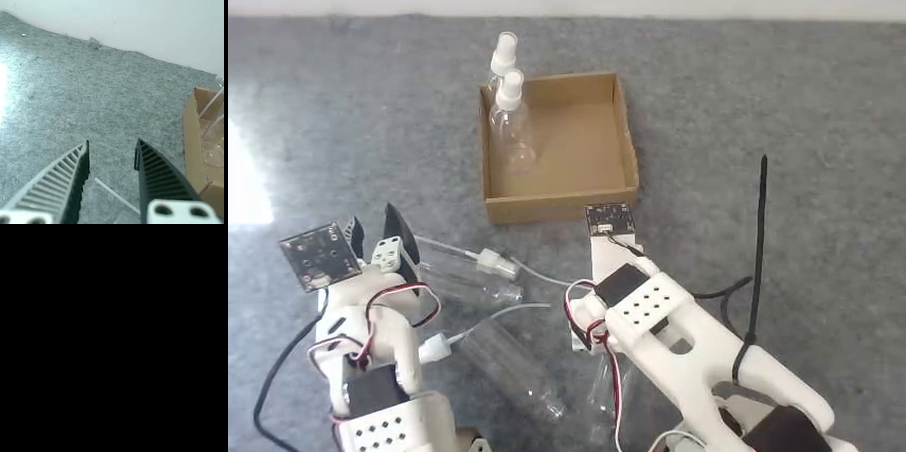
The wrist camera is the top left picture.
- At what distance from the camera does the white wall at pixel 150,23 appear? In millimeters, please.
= 503
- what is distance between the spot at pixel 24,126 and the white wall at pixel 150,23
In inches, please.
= 14.5
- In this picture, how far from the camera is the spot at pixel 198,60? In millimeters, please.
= 525
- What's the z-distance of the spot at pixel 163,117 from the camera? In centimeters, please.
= 39.2
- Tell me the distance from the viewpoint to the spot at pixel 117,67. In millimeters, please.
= 476
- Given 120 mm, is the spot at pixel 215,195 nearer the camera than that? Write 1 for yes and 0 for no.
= 0
